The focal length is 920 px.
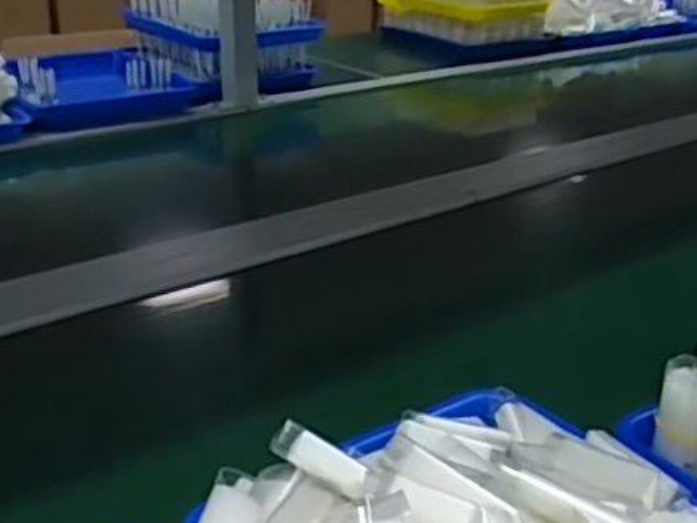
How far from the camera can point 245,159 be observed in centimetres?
141.8

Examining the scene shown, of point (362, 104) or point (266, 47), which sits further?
point (362, 104)

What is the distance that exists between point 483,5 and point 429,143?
31.4cm

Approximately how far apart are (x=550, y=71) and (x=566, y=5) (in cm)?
13.5

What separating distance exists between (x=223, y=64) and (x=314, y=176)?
54.0 cm

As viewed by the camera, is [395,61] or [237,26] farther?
[395,61]

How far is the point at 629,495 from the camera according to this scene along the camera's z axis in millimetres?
450

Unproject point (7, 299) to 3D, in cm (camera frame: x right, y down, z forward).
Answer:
(-38.0, 4.2, 103.7)

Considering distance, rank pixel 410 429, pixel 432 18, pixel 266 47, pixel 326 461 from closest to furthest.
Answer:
pixel 326 461 → pixel 410 429 → pixel 266 47 → pixel 432 18

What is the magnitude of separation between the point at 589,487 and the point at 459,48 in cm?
136.6

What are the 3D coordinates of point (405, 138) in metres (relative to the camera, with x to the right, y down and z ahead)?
(0.116, -0.250, 1.852)

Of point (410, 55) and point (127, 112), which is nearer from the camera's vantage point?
point (127, 112)

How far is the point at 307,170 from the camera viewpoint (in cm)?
184.5

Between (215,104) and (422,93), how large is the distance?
0.576m

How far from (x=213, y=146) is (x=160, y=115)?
0.322 feet

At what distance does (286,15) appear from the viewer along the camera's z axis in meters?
1.449

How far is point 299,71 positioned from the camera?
58.99 inches

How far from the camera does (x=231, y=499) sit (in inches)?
14.41

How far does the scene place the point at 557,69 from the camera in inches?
72.15

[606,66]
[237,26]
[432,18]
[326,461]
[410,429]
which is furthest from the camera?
[606,66]

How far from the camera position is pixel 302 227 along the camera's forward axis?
1.131m

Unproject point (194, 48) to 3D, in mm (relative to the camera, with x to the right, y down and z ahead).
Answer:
(-237, -328, 1414)

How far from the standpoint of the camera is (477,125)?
1839 millimetres
